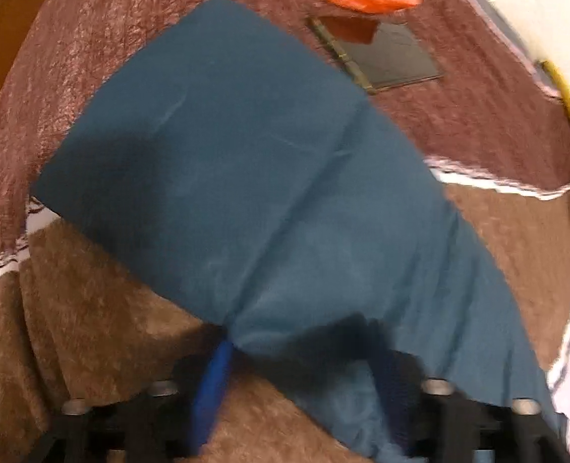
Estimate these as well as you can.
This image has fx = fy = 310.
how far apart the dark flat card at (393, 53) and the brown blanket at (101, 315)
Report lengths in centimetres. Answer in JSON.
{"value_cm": 28.4}
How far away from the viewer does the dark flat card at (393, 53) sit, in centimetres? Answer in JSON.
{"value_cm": 23.5}
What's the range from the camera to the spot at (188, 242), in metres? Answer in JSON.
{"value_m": 0.112}
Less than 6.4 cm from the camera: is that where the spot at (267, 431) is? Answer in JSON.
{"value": false}
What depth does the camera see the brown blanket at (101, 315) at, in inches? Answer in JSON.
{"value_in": 3.9}
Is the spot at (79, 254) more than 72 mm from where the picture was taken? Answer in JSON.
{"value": true}
